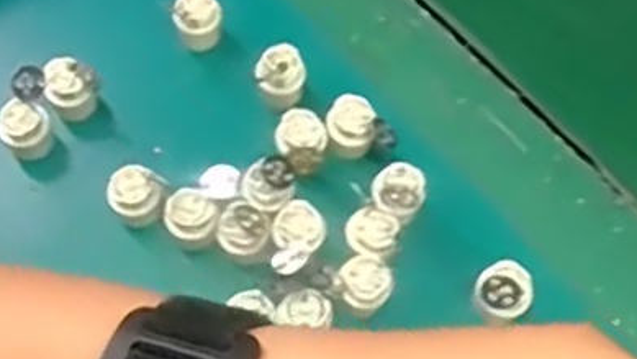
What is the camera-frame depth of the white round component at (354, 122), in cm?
41.1
